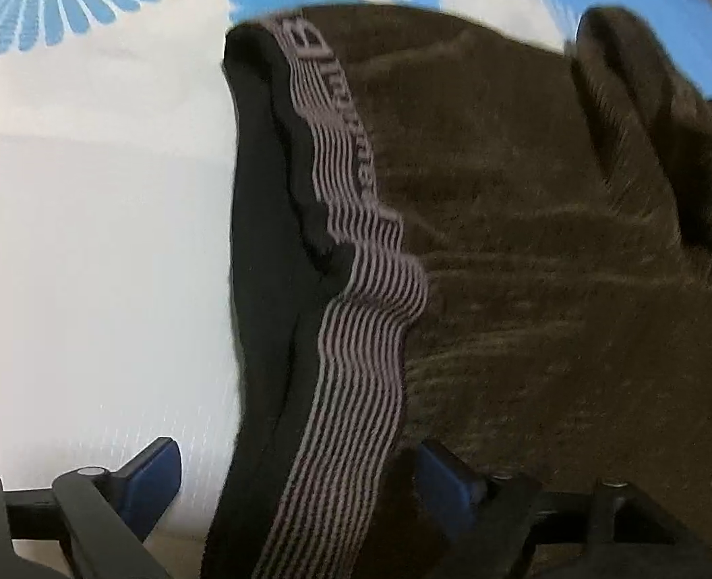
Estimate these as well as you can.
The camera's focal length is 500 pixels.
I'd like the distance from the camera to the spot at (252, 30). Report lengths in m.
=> That's 0.230 meters.
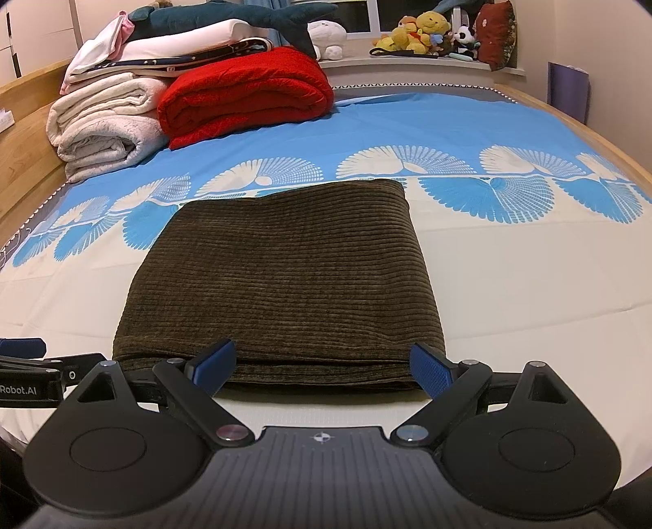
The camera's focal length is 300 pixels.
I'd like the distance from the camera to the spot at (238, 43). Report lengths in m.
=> That's 0.766 meters.
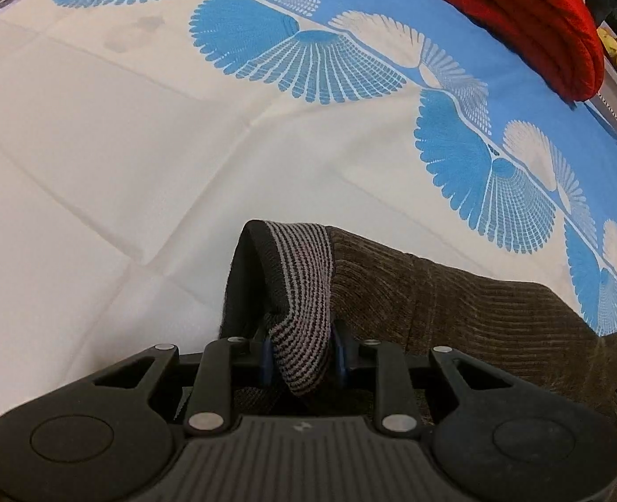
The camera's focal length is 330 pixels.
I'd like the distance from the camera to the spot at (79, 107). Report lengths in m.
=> That's 0.220 meters.
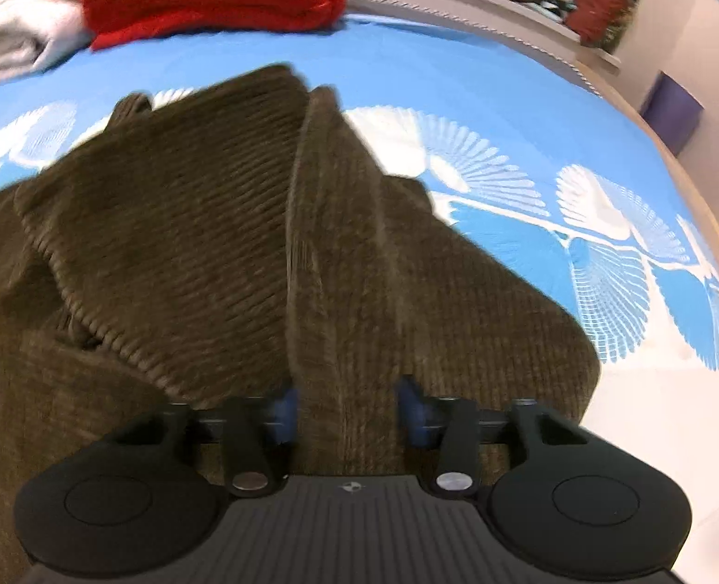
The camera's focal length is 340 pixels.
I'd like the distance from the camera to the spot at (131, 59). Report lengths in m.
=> That's 0.427 meters.
